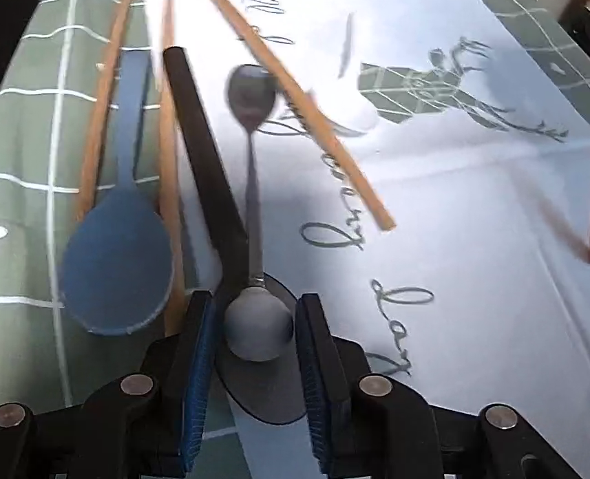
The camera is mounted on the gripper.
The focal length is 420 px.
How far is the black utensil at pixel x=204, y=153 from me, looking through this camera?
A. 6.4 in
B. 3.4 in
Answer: A
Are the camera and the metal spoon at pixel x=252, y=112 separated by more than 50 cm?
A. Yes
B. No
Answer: B
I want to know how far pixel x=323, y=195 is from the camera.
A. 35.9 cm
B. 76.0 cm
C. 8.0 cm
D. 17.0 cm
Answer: D
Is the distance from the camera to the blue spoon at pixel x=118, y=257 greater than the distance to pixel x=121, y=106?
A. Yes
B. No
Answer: B
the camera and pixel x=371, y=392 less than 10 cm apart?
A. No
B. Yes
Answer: B
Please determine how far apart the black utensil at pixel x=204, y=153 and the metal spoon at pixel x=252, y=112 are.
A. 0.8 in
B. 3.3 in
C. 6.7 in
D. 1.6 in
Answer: D
